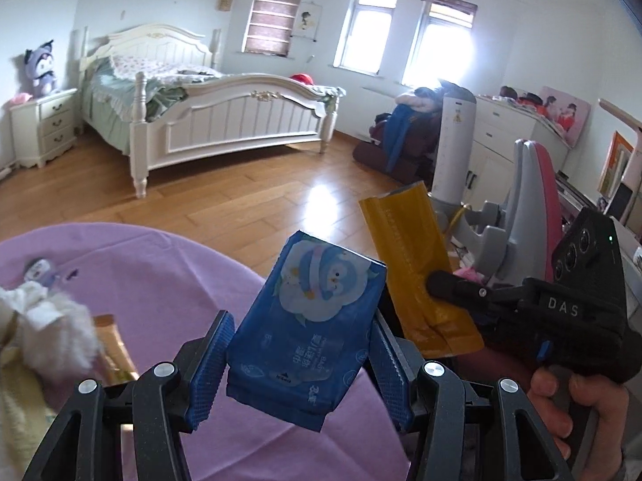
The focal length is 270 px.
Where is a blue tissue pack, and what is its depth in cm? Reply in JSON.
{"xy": [299, 347], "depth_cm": 10.7}
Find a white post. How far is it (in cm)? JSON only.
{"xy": [139, 128], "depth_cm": 113.4}
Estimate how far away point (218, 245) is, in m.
1.19
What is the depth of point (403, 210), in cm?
16.2
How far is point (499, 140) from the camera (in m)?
1.53
